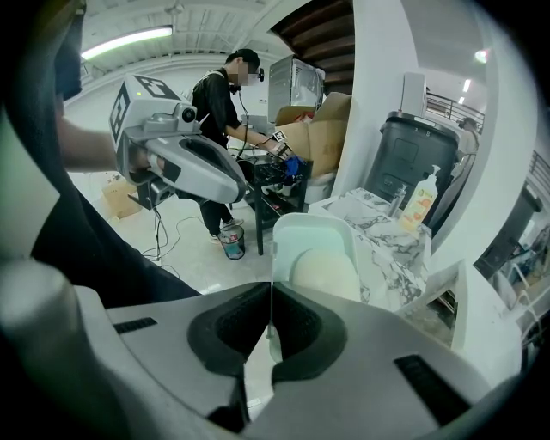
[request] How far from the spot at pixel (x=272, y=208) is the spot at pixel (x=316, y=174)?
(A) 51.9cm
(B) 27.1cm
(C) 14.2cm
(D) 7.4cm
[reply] A
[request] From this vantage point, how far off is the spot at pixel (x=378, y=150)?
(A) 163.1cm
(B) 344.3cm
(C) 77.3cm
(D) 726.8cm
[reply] C
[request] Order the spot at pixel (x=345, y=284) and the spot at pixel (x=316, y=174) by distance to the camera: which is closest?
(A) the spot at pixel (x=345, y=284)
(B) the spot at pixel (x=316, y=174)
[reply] A
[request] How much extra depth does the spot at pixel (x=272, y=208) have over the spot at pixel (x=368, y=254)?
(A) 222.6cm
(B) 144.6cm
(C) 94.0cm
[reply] C
